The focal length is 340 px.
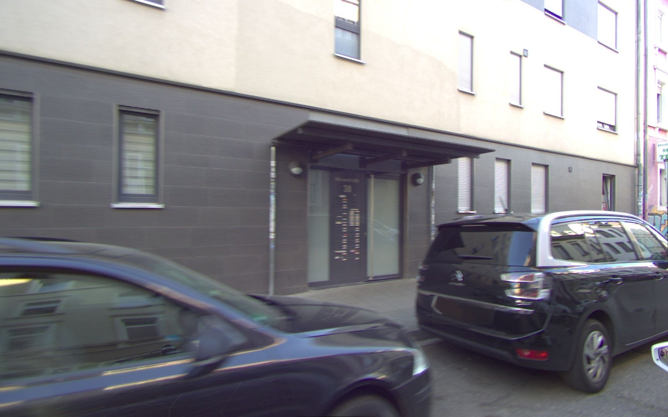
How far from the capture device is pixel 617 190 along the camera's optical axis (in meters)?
12.6

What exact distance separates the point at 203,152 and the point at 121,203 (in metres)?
1.33

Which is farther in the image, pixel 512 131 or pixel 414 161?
pixel 512 131

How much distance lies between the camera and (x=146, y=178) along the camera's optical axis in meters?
5.20

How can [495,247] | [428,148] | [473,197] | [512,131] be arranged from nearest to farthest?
[495,247]
[428,148]
[473,197]
[512,131]

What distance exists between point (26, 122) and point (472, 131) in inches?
337

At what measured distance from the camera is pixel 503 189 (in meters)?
9.35

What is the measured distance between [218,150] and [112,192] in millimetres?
1578

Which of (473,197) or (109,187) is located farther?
(473,197)

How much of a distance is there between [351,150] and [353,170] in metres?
0.51

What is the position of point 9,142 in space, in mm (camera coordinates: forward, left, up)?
(4483, 4282, 858)

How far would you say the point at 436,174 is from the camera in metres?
7.92

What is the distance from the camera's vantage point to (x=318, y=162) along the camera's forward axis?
6.42 m

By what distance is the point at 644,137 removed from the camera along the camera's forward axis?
13.6 m

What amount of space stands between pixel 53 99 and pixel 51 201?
4.13ft

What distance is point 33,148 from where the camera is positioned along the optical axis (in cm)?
430

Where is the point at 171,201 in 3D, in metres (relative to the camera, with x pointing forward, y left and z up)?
(5.13, 2.48, 0.14)

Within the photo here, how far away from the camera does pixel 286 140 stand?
5845 millimetres

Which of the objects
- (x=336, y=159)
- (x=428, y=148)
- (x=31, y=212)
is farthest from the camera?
(x=336, y=159)

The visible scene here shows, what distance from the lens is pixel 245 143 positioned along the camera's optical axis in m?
5.66

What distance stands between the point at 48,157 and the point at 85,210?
2.49 ft

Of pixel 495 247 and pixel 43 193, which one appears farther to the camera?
pixel 43 193

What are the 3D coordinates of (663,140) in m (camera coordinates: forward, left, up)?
(13.51, -12.90, 2.69)
